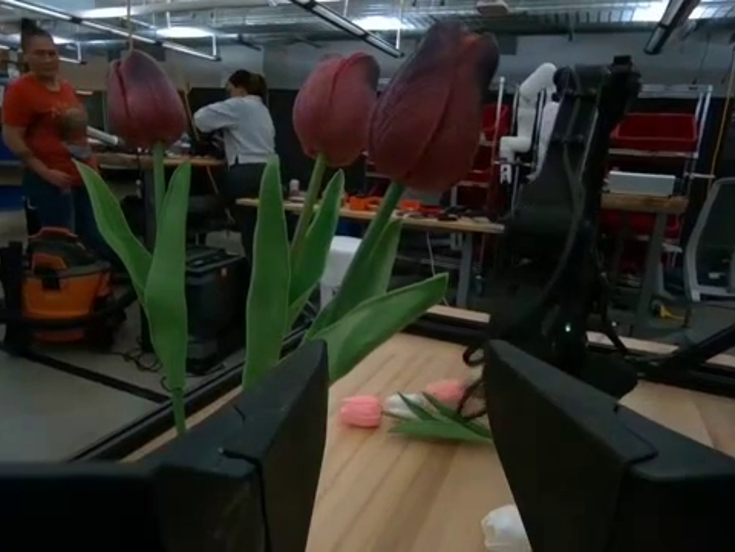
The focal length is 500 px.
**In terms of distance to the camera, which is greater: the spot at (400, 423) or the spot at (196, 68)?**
spot at (196, 68)

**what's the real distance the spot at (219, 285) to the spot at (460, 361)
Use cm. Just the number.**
195.5

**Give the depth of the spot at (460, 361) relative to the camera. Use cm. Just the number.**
71.8

